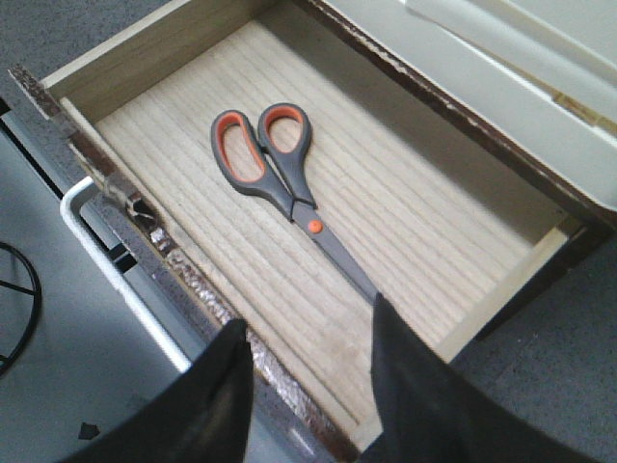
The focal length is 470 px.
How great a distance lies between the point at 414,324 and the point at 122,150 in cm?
24.5

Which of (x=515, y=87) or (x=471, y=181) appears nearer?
(x=515, y=87)

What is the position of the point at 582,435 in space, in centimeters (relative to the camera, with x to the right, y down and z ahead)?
(21.8, 16.9, 37.5)

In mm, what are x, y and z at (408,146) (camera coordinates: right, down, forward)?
(77, -55, 355)

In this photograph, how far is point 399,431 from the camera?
90mm

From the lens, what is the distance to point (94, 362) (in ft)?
4.293

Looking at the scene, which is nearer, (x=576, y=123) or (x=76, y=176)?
(x=576, y=123)

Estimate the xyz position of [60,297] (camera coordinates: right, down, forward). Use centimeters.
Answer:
(-71.6, 22.5, 139.7)

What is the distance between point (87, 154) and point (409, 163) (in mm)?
215

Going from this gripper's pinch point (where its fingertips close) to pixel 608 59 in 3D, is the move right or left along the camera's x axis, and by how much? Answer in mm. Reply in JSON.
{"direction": "right", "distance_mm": 117}

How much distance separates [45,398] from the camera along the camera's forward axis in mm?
1266

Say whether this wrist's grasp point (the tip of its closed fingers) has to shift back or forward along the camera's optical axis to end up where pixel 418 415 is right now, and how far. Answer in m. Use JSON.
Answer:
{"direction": "back", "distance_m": 0.040}

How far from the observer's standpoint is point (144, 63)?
0.368m

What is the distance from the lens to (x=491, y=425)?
68 mm

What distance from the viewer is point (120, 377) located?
1288mm

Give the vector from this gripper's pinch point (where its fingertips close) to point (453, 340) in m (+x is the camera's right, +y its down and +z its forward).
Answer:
(0.072, 0.029, 0.127)

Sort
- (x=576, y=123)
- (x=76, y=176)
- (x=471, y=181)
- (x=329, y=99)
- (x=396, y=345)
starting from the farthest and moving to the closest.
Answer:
(x=76, y=176), (x=329, y=99), (x=471, y=181), (x=576, y=123), (x=396, y=345)

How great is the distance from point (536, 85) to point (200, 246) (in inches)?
8.71

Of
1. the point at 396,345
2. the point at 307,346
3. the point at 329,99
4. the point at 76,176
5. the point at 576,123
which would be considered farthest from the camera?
the point at 76,176

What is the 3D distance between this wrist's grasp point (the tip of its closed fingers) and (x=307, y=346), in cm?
18.1

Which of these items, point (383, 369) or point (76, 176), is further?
point (76, 176)

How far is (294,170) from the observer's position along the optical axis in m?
0.339

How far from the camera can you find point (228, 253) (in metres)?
0.321

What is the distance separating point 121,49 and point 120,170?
119 mm

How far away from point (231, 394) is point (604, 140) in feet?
0.663

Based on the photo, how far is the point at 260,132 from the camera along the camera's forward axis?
355 mm

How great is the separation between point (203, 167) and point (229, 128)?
39 millimetres
